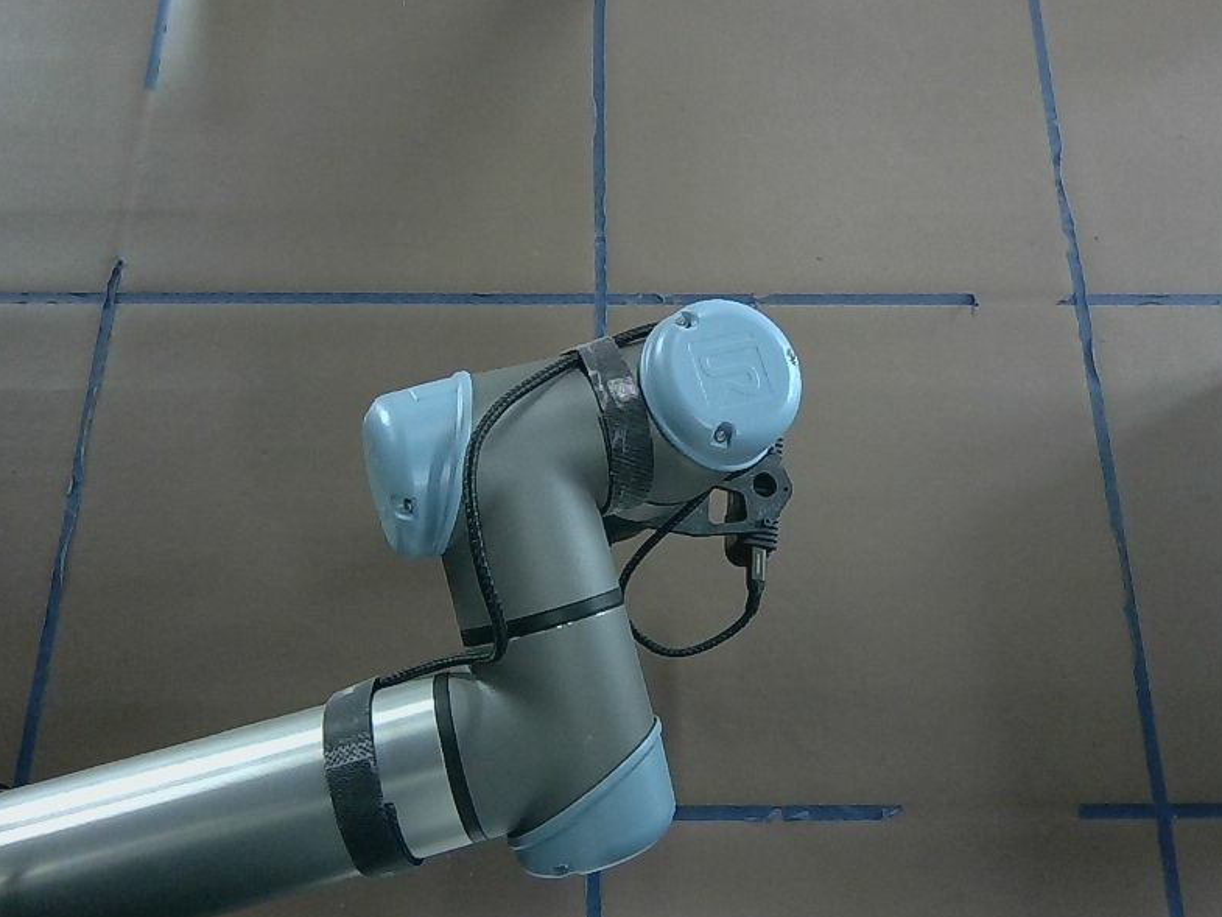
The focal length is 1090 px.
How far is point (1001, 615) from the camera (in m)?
0.806
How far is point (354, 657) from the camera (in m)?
0.794
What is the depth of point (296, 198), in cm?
93.1
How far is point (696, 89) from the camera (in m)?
0.979
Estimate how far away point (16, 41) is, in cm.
98.3
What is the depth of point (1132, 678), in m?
0.792
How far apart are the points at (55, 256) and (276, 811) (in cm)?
64.0
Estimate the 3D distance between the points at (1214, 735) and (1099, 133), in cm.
51.3
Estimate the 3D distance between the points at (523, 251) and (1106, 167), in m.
0.508
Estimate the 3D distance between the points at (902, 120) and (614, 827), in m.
0.725
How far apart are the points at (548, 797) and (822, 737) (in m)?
0.374
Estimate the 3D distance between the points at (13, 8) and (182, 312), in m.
0.366
